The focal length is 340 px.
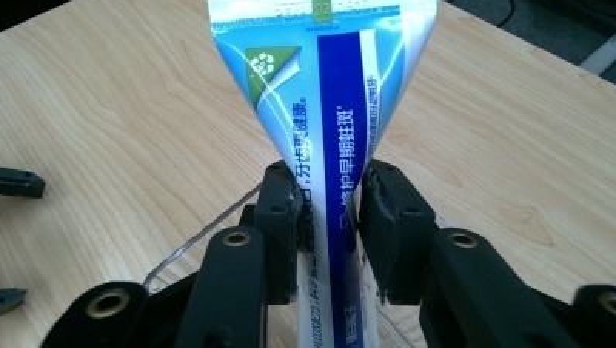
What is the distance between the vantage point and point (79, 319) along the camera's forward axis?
0.055 metres

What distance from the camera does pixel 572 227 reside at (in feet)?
0.744

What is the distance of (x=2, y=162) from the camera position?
0.259 meters

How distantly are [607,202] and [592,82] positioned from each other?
0.122 m

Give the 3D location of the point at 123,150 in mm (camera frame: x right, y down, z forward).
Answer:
(-147, -19, 263)

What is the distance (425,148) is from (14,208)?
31.0 centimetres

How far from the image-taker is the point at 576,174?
9.76 inches

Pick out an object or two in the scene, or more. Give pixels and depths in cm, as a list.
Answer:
- toothpaste tube (339, 107): 7.8 cm

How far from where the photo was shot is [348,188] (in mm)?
84

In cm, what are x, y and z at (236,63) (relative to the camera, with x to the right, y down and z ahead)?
(-1.6, -2.5, 7.7)

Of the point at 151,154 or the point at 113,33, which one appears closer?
the point at 151,154

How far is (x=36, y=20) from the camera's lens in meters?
0.348

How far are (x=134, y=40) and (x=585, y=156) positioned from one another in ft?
1.344

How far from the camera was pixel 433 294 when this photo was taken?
0.241 ft

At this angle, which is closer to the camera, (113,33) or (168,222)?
(168,222)

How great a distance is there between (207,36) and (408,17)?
304 millimetres

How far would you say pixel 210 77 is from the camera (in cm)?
30.2

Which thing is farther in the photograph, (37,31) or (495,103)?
(37,31)
